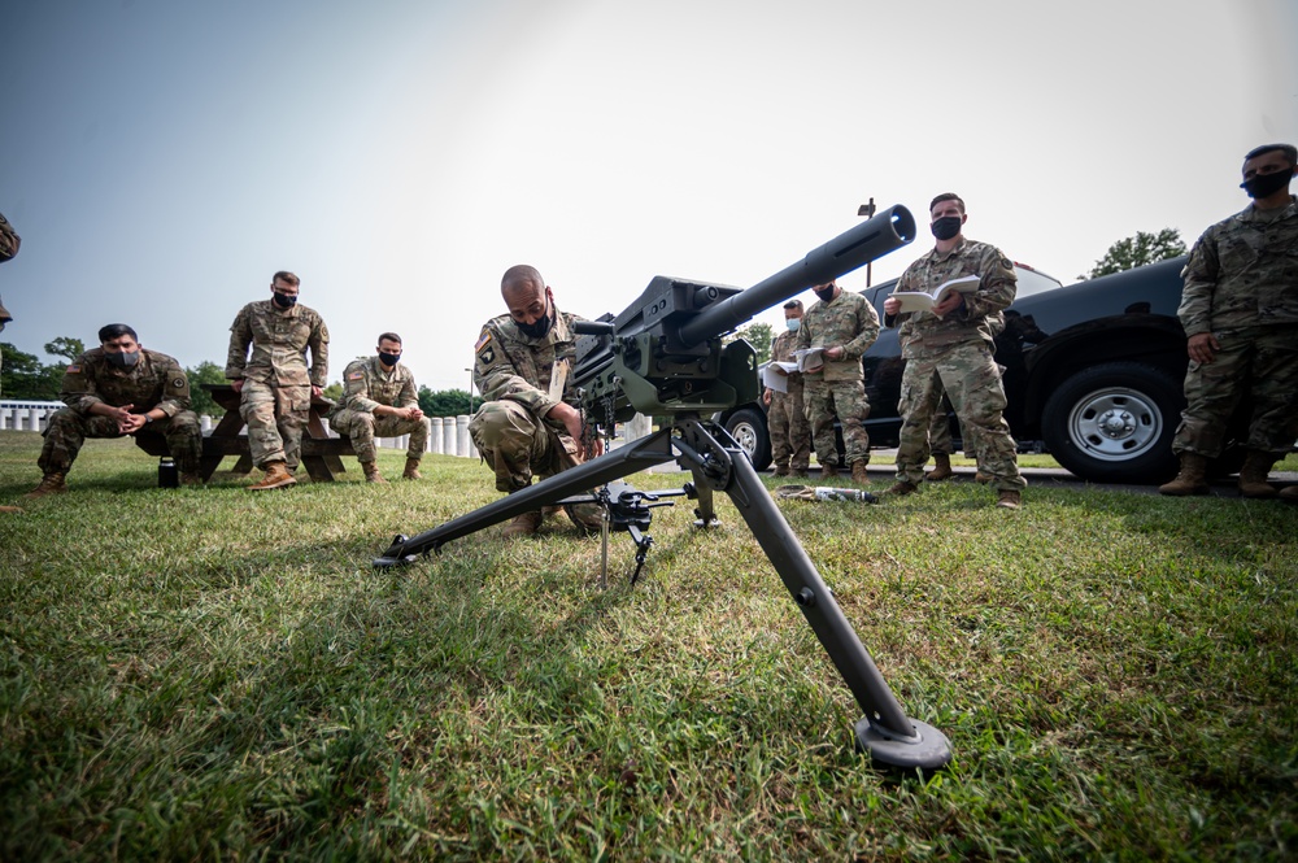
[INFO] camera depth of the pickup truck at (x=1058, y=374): 3.993 m
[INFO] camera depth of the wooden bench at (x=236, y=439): 4.716 m
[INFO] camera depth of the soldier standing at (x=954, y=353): 3.510 m
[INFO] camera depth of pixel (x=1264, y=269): 3.161 m
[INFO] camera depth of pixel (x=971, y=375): 3.417 m
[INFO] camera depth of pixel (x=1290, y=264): 3.104 m
